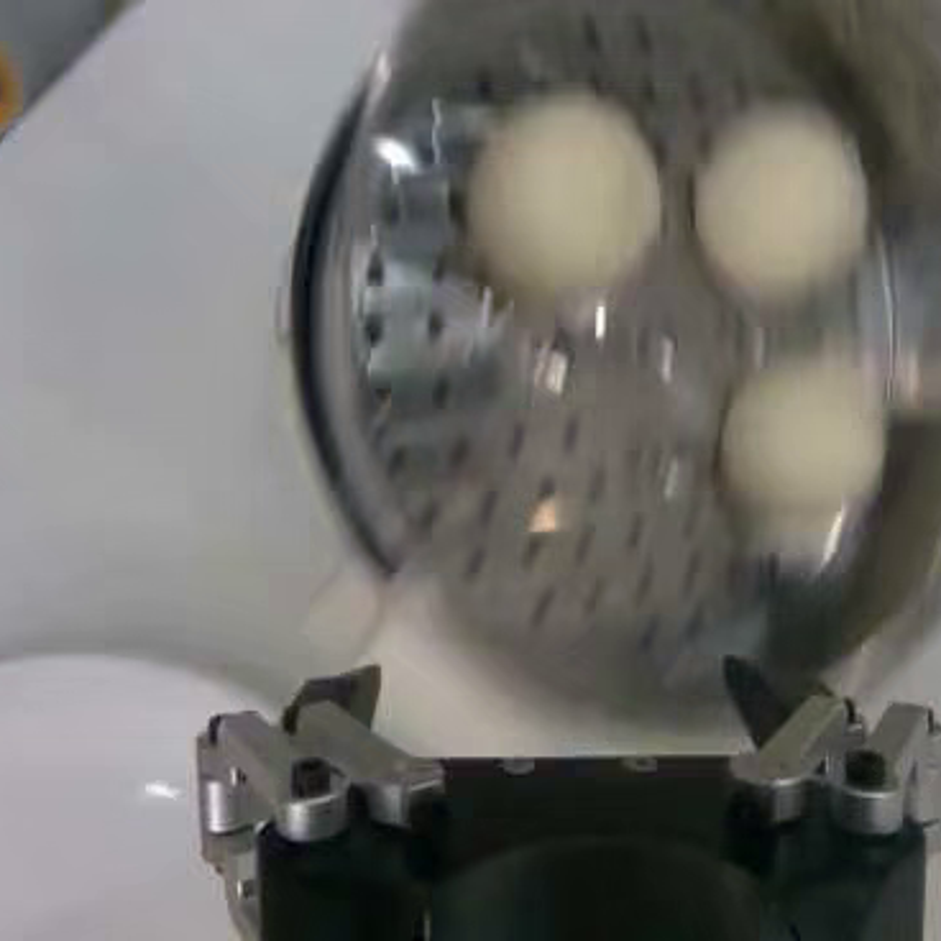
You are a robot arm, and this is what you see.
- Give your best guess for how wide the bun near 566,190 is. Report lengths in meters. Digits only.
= 0.073
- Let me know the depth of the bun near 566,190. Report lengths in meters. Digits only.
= 0.305
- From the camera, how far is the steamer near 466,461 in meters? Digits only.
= 0.332
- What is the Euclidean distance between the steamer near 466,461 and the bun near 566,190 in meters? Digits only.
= 0.108
